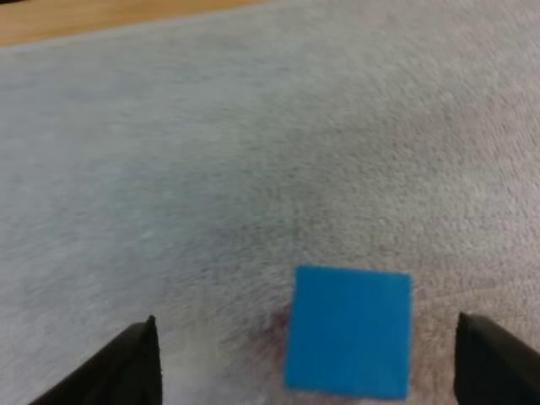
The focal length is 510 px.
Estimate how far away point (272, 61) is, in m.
0.303
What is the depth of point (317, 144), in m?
0.280
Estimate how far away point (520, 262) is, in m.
0.251
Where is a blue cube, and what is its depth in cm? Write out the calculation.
Pixel: (349, 332)
Opposite edges: (290, 326), (410, 338)
Size in the image = sqrt((410 - 290)^2 + (338 - 326)^2) = 121 px
Real size ≈ 3.8 cm
Depth = focal length * real size / size in the image = 510 * 3.8 / 121 = 16.0 cm
